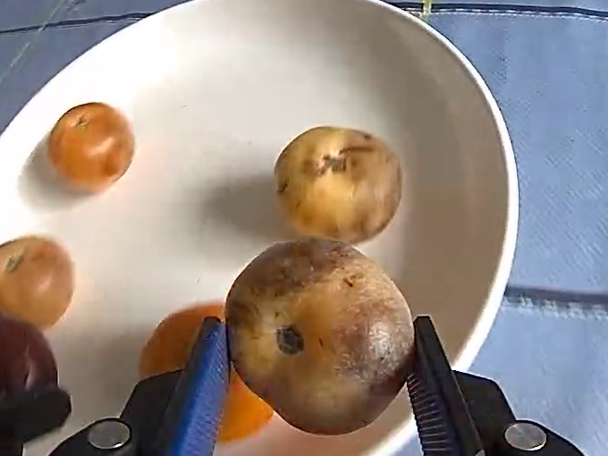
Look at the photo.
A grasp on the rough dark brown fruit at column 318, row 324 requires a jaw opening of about 4.2 centimetres.
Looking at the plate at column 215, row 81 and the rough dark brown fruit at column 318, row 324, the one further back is the plate.
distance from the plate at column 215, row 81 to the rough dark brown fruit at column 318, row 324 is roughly 20.1 centimetres
